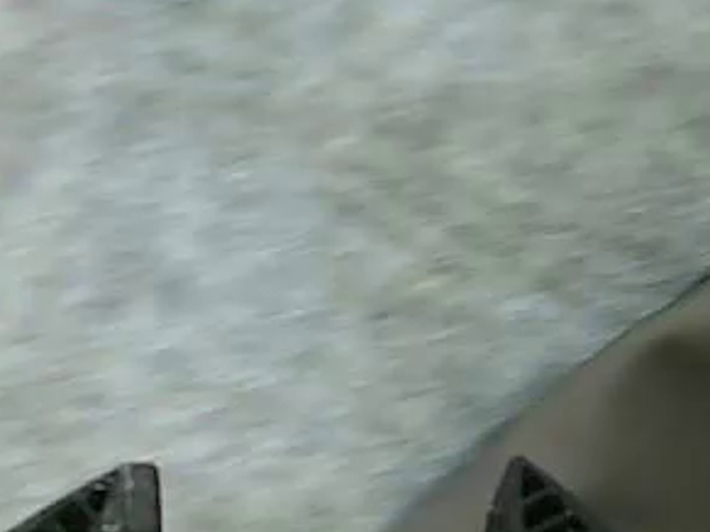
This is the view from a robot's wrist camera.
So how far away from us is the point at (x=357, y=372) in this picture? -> Estimated at 0.176 m.
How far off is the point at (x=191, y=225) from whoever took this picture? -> Roughly 0.167 m.
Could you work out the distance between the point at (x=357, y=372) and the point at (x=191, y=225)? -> 0.035 m or so.
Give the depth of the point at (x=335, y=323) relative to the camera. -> Around 0.174 m.
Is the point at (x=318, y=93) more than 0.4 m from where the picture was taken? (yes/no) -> no
